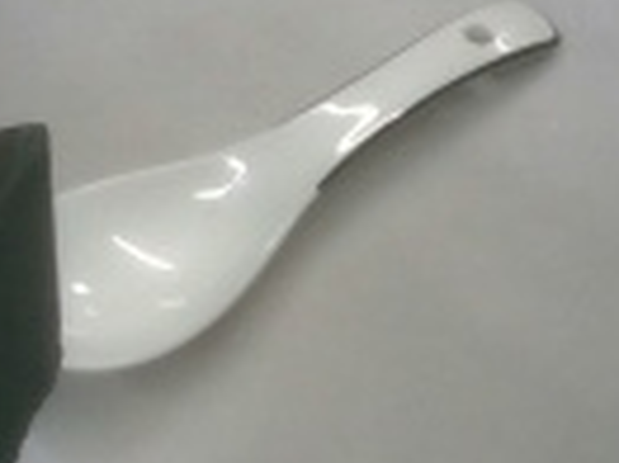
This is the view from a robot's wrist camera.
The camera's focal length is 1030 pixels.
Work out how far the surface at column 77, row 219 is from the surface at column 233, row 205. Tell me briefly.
Straight line: 31 millimetres.
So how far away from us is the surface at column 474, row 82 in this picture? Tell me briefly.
The depth is 227 millimetres.
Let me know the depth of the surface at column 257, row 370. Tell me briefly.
Its depth is about 201 millimetres.
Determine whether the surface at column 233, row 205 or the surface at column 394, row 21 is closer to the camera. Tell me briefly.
The surface at column 233, row 205 is closer.
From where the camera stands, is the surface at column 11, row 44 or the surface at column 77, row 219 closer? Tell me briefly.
The surface at column 77, row 219, I think.
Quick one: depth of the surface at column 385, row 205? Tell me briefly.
That's 215 millimetres.
